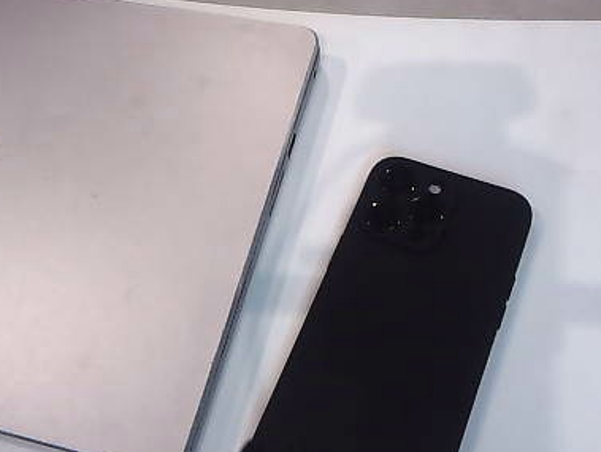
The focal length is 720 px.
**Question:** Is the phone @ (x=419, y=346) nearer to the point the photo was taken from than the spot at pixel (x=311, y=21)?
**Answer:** Yes.

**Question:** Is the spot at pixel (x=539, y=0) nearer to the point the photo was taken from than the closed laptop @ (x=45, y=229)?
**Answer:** No.

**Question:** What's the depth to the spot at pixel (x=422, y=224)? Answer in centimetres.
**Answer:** Roughly 33.3cm from the viewpoint.

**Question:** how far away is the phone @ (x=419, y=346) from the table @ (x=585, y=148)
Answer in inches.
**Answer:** Approximately 5.2in.

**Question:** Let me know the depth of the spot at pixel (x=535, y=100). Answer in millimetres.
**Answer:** Estimated at 364mm.

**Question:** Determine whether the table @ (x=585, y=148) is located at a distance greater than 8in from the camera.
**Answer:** Yes.

